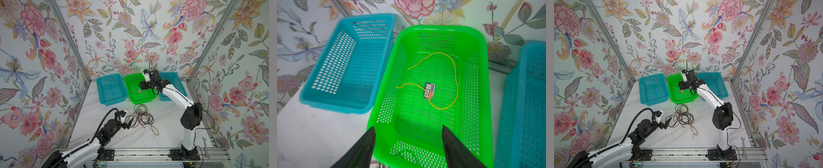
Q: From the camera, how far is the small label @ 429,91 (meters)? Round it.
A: 0.32 m.
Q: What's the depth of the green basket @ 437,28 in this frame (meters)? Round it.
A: 0.30 m.
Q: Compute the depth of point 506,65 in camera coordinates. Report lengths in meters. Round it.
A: 0.33 m.
